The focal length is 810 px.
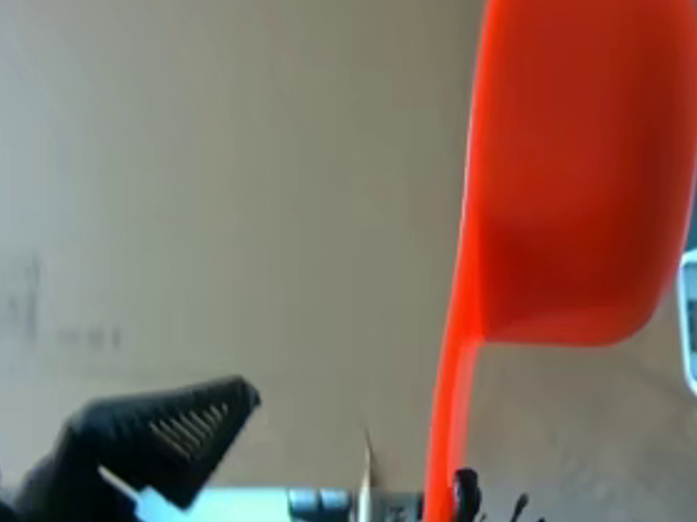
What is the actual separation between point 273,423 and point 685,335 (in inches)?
33.12

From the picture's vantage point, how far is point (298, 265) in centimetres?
110.5

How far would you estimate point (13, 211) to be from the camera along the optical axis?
109.0 centimetres

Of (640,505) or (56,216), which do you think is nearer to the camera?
(640,505)

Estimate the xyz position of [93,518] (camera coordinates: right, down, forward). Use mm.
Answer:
(-108, 111, 366)

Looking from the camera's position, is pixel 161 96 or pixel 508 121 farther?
pixel 161 96

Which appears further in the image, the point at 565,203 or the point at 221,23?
the point at 221,23

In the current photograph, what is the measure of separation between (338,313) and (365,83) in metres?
0.307

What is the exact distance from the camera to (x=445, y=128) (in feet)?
3.522

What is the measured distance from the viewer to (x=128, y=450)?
0.386 metres

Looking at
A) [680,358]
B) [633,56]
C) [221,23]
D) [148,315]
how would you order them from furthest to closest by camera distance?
[148,315] > [221,23] > [680,358] > [633,56]

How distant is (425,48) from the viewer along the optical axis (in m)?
1.051

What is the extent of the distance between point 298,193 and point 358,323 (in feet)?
0.633

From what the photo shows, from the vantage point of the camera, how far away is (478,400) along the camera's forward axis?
88.8 centimetres

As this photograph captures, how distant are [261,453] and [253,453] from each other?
1.2 cm

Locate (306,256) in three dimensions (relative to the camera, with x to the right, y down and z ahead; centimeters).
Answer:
(-5.2, -0.6, 110.3)

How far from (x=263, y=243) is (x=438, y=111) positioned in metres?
0.289

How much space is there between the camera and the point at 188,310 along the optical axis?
43.88 inches

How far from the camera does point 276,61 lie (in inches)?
41.36

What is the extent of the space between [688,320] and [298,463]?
853 millimetres

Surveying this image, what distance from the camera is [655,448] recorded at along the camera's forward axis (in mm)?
429

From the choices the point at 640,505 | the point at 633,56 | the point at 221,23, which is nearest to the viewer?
the point at 633,56

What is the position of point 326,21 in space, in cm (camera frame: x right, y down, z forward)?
(-2.5, -30.2, 104.1)
